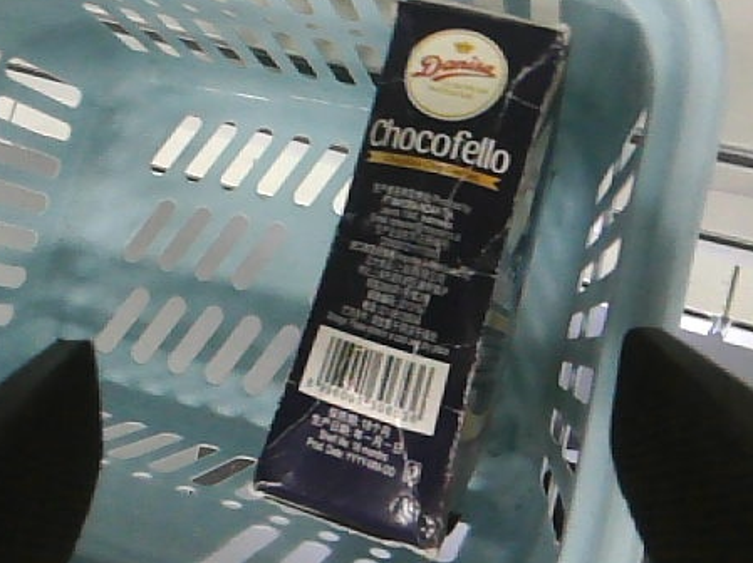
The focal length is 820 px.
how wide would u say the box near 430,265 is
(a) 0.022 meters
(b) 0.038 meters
(b)

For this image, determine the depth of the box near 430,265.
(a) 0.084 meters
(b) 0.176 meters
(b)

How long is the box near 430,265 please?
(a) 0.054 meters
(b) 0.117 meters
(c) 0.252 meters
(b)

